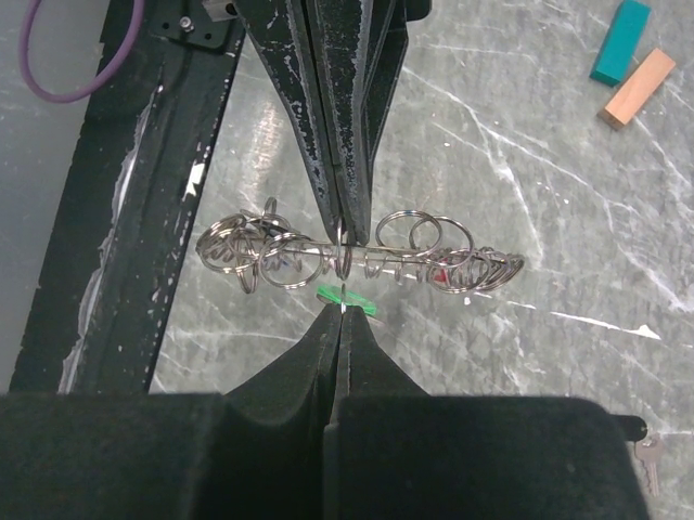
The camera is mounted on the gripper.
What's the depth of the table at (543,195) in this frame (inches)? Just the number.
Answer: 17
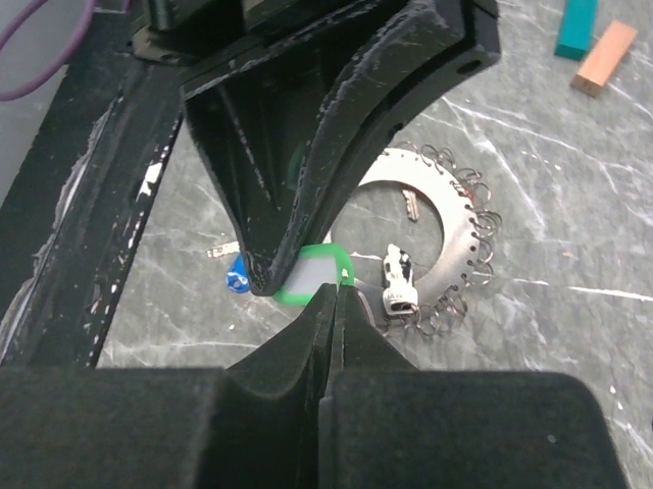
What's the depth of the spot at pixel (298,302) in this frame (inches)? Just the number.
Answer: 7
